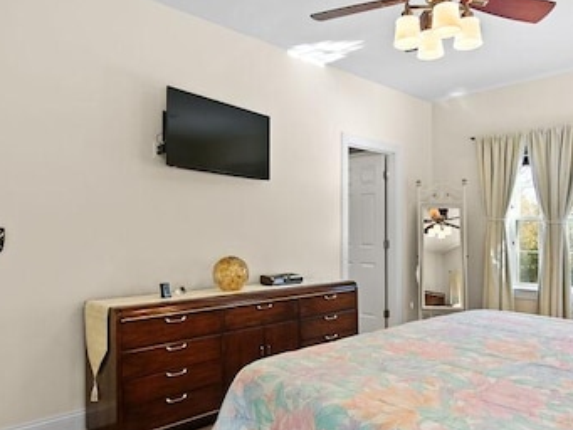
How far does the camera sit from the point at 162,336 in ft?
9.33

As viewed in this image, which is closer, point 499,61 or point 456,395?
point 456,395

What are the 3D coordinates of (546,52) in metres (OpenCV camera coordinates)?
(2.17, -1.34, 3.89)

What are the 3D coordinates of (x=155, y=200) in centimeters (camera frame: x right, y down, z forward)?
(-87, -8, 342)

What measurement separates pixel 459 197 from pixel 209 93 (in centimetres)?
281

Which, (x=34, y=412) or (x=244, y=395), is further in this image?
(x=34, y=412)

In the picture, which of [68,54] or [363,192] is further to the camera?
[363,192]

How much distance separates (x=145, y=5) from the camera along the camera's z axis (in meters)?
3.45

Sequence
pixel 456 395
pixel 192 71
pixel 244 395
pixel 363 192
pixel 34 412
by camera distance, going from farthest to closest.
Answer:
1. pixel 363 192
2. pixel 192 71
3. pixel 34 412
4. pixel 244 395
5. pixel 456 395

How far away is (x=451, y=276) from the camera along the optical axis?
4.84 m

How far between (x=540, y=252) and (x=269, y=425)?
11.9 ft

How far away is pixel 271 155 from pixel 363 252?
5.78 feet

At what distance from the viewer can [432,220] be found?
4936mm

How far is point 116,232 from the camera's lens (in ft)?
10.6

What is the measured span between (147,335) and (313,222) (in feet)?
6.43

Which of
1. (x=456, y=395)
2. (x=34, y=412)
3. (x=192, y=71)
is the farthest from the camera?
(x=192, y=71)

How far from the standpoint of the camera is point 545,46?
3756 mm

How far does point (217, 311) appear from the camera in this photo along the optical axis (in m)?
3.09

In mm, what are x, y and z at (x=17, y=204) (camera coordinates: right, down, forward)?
(-1487, -48, 2917)

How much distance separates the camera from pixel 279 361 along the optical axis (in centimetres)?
190

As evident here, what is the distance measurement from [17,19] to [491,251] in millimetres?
4155

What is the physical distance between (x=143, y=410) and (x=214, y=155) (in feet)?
5.78

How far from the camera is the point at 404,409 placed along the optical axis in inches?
54.0
